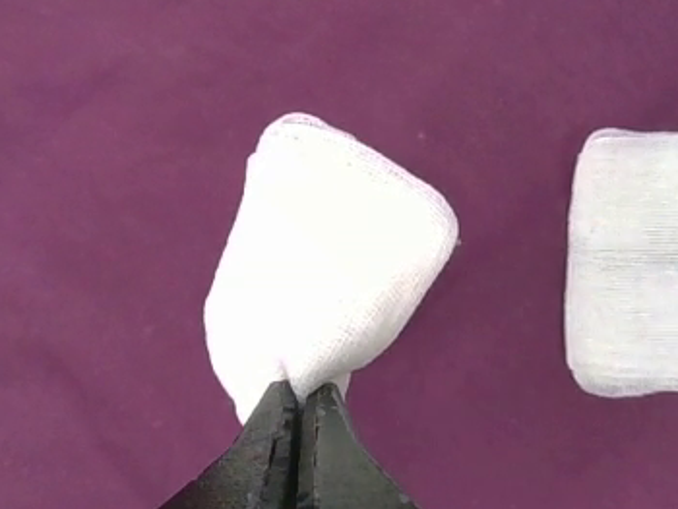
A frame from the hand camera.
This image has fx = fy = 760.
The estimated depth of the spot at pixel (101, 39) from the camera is 23.7 centimetres.
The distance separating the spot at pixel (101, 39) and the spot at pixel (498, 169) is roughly 12.9 centimetres.
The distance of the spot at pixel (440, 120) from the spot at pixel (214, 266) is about 8.1 centimetres.
